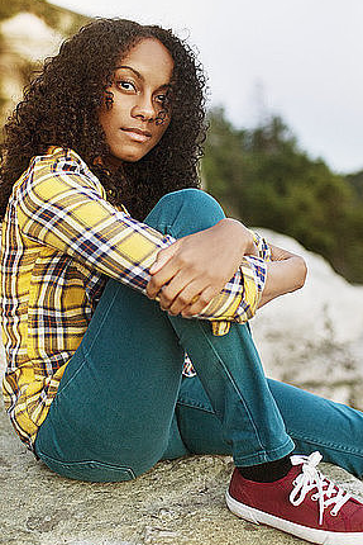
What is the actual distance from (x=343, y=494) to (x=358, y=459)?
0.47 meters

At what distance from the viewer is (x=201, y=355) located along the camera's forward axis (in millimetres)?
1376

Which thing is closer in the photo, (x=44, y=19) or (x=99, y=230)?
(x=99, y=230)

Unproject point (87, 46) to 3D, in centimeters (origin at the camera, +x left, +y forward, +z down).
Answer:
(25, 179, -61)

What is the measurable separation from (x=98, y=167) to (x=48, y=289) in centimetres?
39

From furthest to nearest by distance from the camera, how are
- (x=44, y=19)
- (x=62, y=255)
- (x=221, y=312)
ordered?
(x=44, y=19)
(x=62, y=255)
(x=221, y=312)

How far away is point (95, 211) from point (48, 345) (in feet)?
1.44

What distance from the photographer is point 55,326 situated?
1.63 meters

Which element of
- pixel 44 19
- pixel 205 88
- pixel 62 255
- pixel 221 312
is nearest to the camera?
pixel 221 312

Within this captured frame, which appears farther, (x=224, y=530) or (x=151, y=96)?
(x=151, y=96)

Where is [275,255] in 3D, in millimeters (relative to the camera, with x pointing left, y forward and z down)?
(-260, 1833, -47)

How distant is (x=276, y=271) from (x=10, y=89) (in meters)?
10.8

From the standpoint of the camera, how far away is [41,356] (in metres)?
1.64

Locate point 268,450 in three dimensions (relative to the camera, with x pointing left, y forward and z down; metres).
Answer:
(-0.19, 1.44, 0.39)

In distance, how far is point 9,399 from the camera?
5.72ft

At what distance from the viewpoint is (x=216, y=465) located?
190 cm

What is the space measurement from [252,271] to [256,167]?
20276 mm

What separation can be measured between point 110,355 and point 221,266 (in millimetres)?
310

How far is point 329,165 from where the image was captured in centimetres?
2120

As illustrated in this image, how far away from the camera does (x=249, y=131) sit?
23.9 meters

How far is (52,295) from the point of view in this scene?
161 cm

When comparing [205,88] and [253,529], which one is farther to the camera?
[205,88]

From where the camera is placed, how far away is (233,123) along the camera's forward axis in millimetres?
23379
